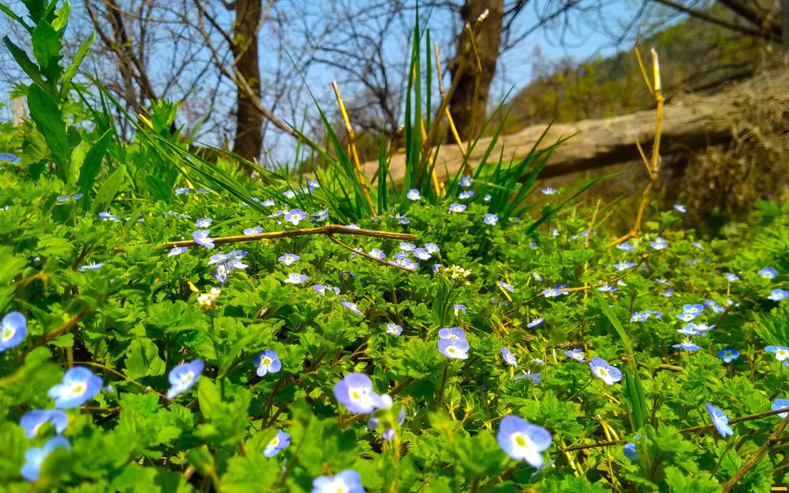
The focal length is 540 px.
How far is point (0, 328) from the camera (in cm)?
17.1
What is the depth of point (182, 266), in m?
0.257
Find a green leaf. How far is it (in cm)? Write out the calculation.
Location: (50, 127)
Edge pixels: (34, 82), (67, 181)
Size in pixels = sqrt((67 - 34)^2 + (181 - 82)^2) = 104 px
True size: about 6.0 cm
Depth = focal length * true size / size in pixels = 540 * 6.0 / 104 = 31.2 cm
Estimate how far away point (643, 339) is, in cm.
31.3
